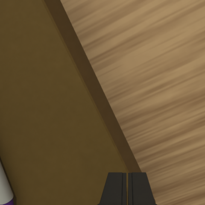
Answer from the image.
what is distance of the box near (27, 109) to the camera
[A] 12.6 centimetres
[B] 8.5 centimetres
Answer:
[A]
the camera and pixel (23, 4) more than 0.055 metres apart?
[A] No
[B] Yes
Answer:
[B]
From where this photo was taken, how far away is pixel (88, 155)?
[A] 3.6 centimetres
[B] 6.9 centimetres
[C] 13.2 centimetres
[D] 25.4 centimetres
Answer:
[C]
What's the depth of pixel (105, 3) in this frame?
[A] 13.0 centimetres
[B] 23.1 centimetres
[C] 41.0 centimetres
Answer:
[A]
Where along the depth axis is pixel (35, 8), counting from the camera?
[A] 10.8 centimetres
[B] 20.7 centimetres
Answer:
[A]
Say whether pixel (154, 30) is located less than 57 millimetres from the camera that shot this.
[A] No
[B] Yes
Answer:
[A]
